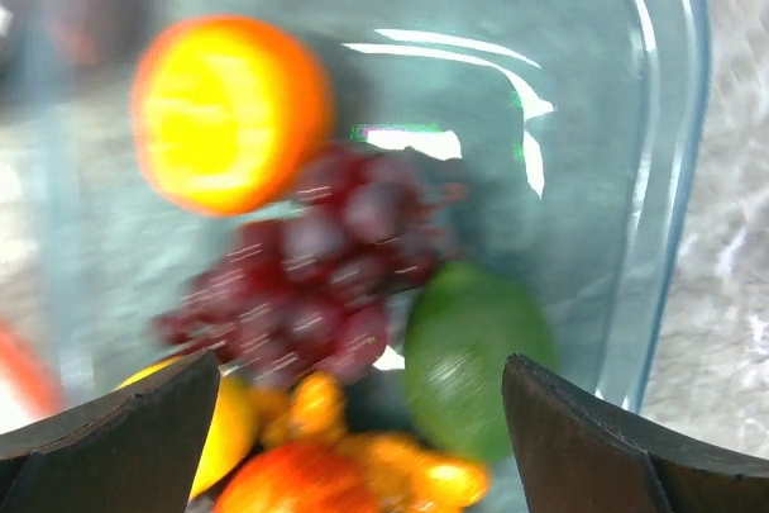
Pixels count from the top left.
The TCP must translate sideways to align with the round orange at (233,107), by 2.0 inches to the left.
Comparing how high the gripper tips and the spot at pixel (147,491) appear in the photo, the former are higher.
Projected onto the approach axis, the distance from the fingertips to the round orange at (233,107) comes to 4.0 inches.
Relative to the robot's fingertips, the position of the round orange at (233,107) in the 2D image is higher.
